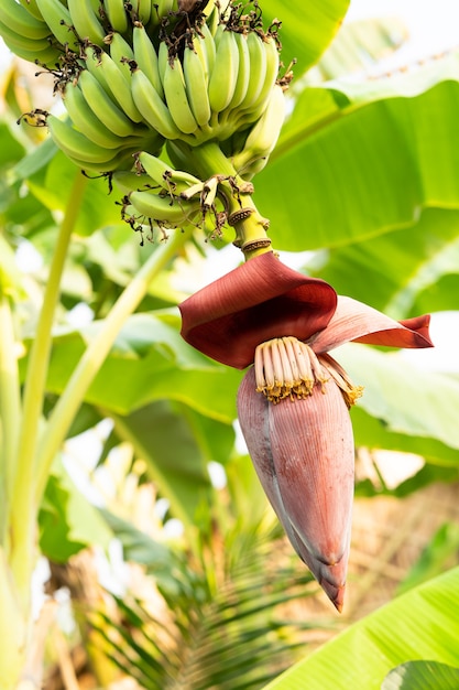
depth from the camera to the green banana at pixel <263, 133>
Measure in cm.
Approximately 121.4 cm.
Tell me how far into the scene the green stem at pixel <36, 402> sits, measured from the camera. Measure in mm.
Approximately 1961 mm.
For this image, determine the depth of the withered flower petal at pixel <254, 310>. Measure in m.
Somewhere near 1.098 m.
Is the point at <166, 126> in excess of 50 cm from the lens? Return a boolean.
True
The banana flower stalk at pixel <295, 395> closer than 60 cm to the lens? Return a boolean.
False
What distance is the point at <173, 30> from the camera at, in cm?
Its depth is about 118.3 cm.
